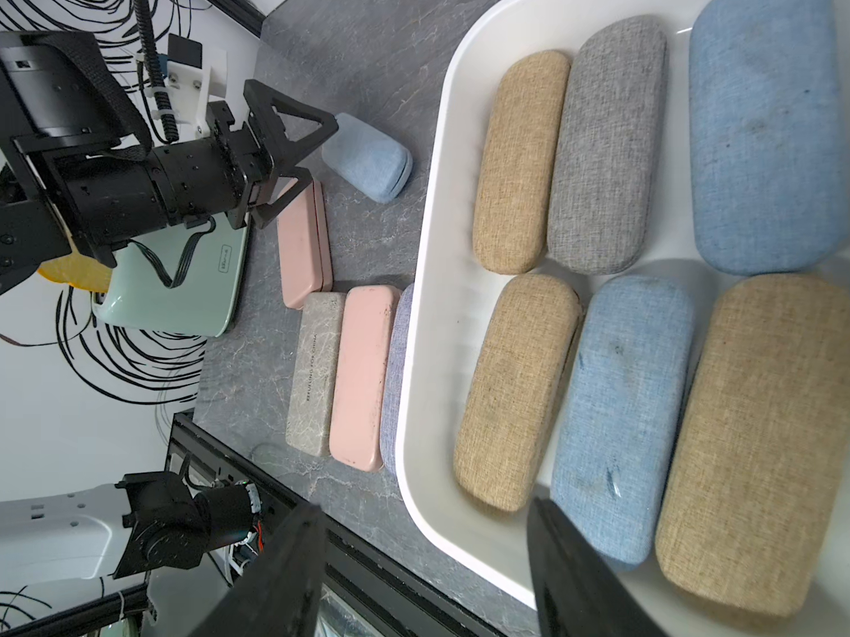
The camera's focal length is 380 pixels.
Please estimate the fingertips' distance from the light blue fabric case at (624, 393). 16.3 cm.
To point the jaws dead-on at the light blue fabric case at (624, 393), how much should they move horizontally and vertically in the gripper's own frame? 11.2 cm to the right and 4.9 cm down.
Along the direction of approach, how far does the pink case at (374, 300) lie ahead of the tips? 26.8 cm.
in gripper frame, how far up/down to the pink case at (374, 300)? 7.2 cm down.
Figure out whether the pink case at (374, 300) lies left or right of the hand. Left.
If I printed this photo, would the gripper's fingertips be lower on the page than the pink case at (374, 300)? Yes.
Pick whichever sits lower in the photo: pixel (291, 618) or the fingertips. Pixel (291, 618).
